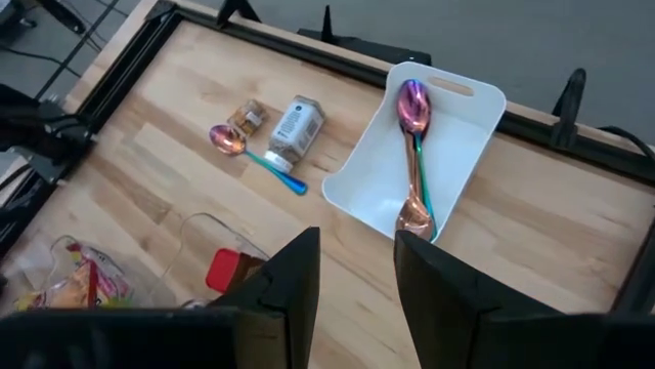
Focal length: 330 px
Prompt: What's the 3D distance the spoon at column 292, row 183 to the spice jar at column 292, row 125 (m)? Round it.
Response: Approximately 0.08 meters.

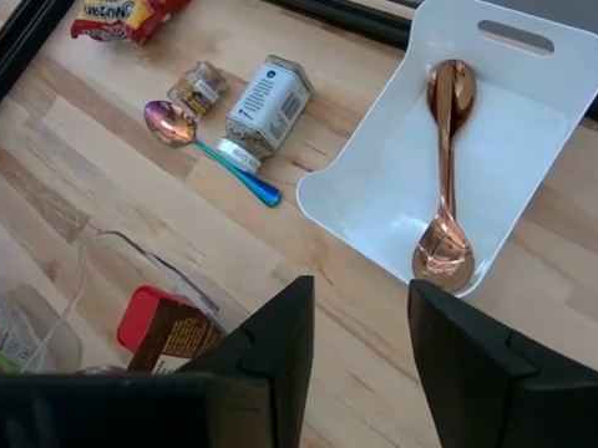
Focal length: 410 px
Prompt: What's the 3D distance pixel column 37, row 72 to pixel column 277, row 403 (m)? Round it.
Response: Approximately 0.70 meters.

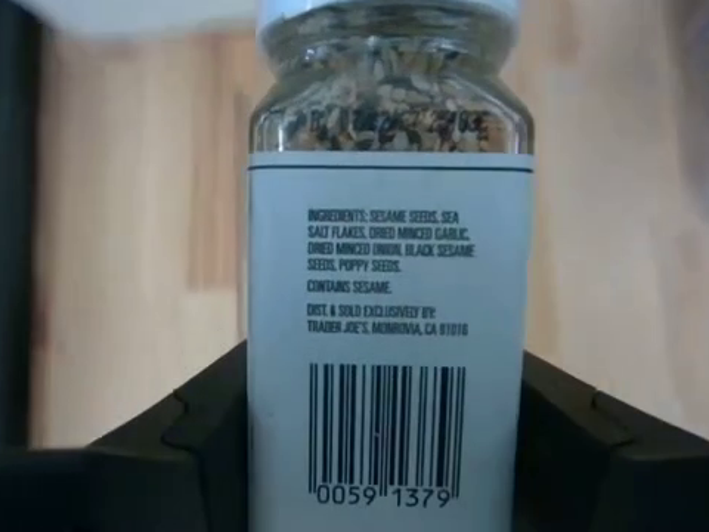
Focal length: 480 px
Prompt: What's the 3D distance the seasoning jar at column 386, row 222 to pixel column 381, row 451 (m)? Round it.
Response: Approximately 0.03 meters.

